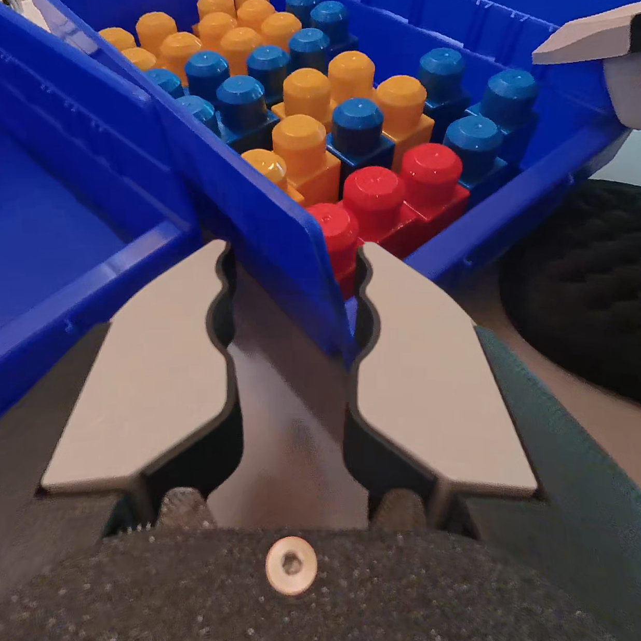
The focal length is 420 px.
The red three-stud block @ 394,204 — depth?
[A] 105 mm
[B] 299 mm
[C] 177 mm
[C]
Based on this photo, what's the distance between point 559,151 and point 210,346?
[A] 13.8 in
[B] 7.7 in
[B]
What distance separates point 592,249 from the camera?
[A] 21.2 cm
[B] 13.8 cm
[A]
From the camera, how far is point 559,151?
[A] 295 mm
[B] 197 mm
[B]
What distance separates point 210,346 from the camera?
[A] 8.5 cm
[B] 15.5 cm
[A]
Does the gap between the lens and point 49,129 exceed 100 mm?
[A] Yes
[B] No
[A]
